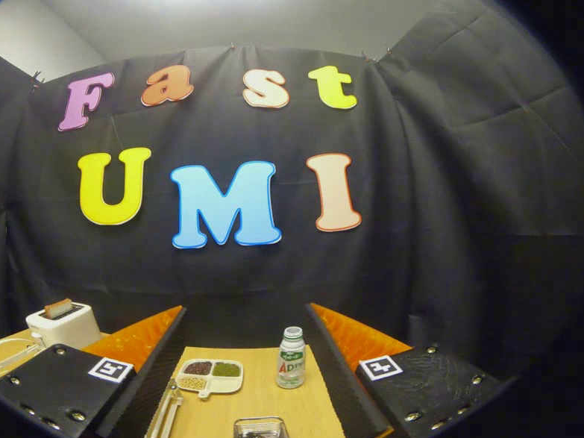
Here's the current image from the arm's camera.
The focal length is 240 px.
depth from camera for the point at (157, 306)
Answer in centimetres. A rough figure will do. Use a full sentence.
The point at (157, 306) has a depth from the camera of 68 centimetres.
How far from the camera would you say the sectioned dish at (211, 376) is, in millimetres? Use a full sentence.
The sectioned dish at (211, 376) sits 449 millimetres from the camera.
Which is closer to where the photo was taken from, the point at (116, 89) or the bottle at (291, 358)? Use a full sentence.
Of the point at (116, 89) and the bottle at (291, 358), nearest the camera position is the bottle at (291, 358).
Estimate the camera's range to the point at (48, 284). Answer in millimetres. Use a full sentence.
The point at (48, 284) lies at roughly 542 millimetres from the camera.
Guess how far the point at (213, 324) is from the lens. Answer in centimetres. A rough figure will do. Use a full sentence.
The depth of the point at (213, 324) is 72 centimetres.
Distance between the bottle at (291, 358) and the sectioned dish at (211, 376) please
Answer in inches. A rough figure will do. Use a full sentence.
A straight line from the bottle at (291, 358) to the sectioned dish at (211, 376) would be 9 inches long.
